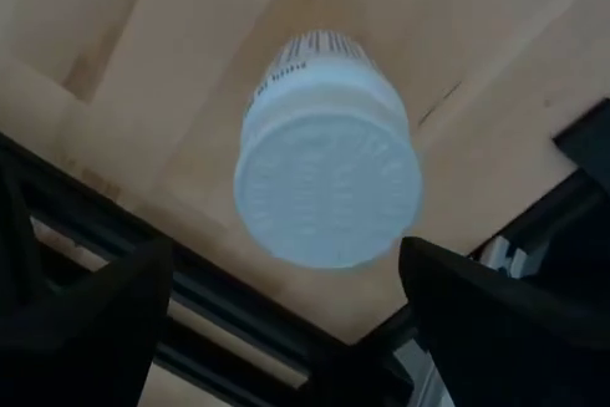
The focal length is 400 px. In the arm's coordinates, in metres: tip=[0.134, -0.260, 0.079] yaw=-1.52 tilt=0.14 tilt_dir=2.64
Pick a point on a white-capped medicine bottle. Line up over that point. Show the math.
White-capped medicine bottle: pixel (328, 183)
Where the gripper would land: (292, 250)
Offset right in the picture ≈ 0.008 m
Offset up in the picture ≈ 0.022 m
Picture right, in the arm's axes = (cos(yaw), sin(yaw)) = (cos(-1.52), sin(-1.52)) = (0.051, -0.999)
Picture up, in the arm's axes = (-sin(yaw), cos(yaw)) = (0.999, 0.051)
Move = offset right × picture right + offset up × picture up = 0.008 × (0.051, -0.999) + 0.022 × (0.999, 0.051) = (0.022, -0.007) m
New position = tip + move = (0.134, -0.260) + (0.022, -0.007) = (0.156, -0.267) m
Length of the move = √(0.022² + (-0.007)²) = 0.023 m
Lined up to begin with (within 0.02 m)? 0.023 ≥ 0.02, so no
